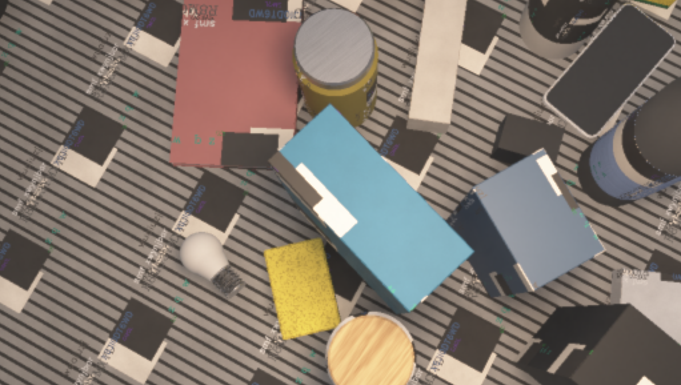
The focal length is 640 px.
how far apart the sponge @ column 303, row 288 and the box @ column 609, row 365
(in cm) -> That's roughly 30.4 centimeters.
What is the depth separation between the box @ column 609, row 365 and the sponge @ column 303, row 288, the farther of the two in cm? -> Close to 18.4 centimeters.
Estimate depth: the spot at column 428, row 279. (in cm) -> Roughly 45.1 centimeters from the viewpoint.
Give the depth of the spot at column 505, row 275 relative to the camera. (in cm) -> The depth is 54.9 centimeters.
Camera-to-spot at column 307, row 132 range in cm? -> Its depth is about 47.6 centimeters.
Find the distance between the spot at column 427, row 73 and the camera. (in cm) -> Close to 67.7 centimeters.
